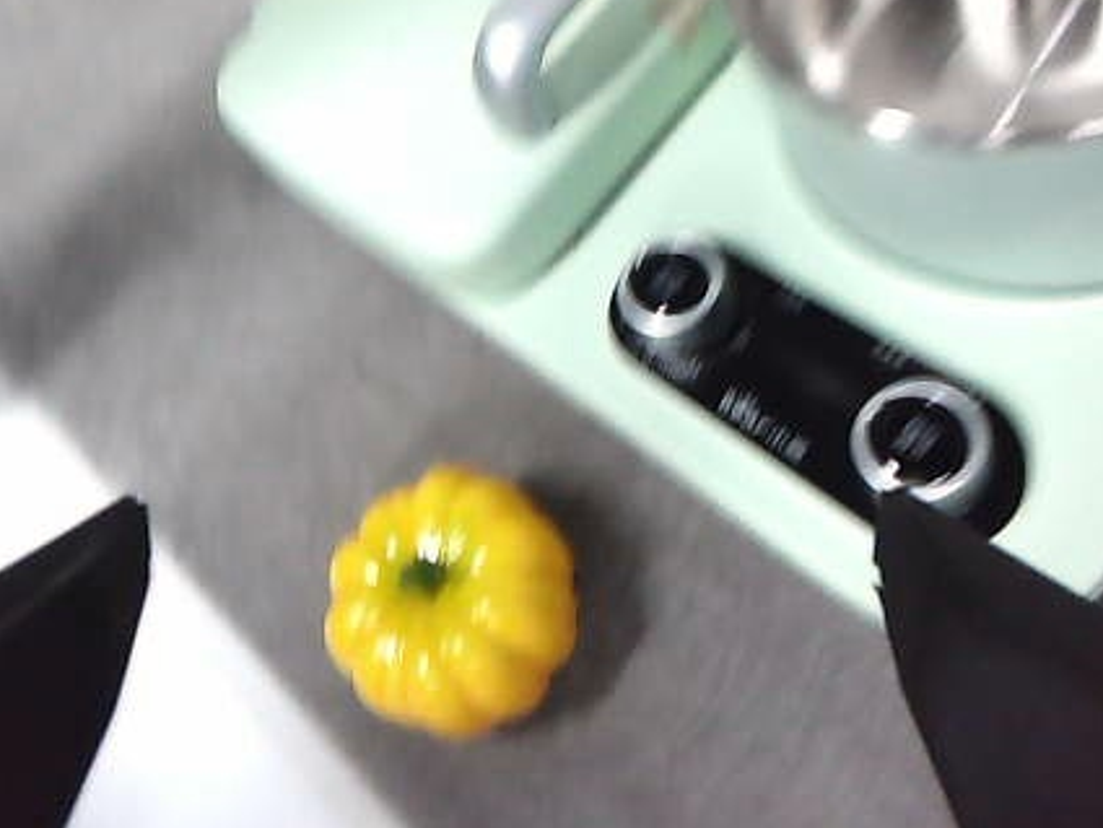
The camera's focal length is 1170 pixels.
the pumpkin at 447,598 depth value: 359 millimetres
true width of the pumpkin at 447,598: 80 millimetres
